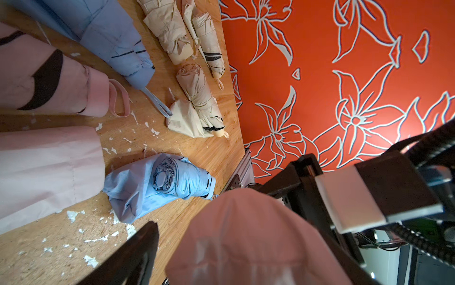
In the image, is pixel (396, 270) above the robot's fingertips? no
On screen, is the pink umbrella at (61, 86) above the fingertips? yes
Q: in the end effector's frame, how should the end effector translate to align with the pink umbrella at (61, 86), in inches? left by 6.4 inches, up by 2.4 inches
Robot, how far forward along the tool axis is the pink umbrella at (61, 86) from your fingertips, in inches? 3.8 inches
